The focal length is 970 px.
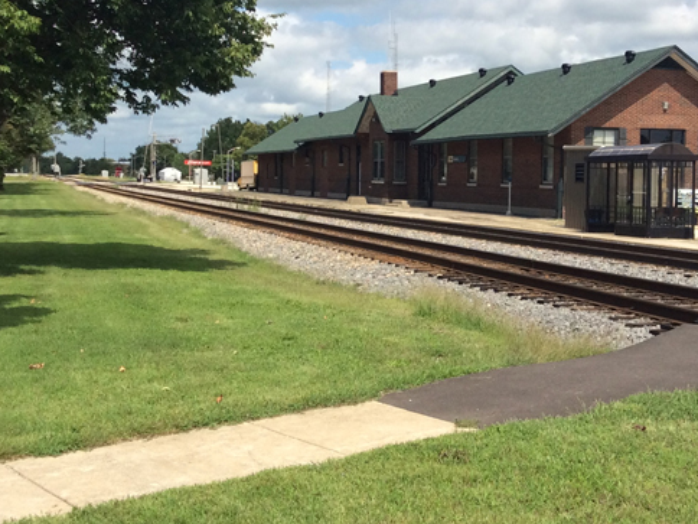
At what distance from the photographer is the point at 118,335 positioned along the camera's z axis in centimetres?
1065

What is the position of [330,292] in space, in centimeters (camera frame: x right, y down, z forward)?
(-27, 46, 1531)

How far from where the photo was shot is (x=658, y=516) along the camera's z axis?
16.3 ft

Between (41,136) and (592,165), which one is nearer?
(592,165)

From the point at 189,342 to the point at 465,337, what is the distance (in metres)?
2.99

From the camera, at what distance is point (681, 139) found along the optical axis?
134ft

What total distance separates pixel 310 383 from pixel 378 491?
9.75 feet

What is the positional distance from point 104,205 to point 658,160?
31.3m

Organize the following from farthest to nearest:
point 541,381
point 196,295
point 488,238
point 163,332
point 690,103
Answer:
1. point 690,103
2. point 488,238
3. point 196,295
4. point 163,332
5. point 541,381

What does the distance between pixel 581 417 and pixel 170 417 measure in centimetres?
298

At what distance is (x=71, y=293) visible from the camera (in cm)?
1423

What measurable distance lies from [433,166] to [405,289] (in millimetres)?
35609

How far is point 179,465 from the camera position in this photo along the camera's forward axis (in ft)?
20.5

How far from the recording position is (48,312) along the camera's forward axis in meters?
12.3

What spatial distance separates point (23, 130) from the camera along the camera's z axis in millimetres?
39301

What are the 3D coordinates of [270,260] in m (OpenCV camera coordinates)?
(-1.70, -0.04, 21.32)

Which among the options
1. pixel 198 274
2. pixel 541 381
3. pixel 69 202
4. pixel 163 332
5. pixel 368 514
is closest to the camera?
pixel 368 514

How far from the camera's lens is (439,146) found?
166 ft

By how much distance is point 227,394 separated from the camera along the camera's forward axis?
26.3 feet

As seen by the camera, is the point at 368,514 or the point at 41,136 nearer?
the point at 368,514

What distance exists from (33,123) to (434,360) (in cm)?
3617

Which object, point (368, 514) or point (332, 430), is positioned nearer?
point (368, 514)

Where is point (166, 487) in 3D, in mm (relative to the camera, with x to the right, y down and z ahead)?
(-1050, 1295, 5802)
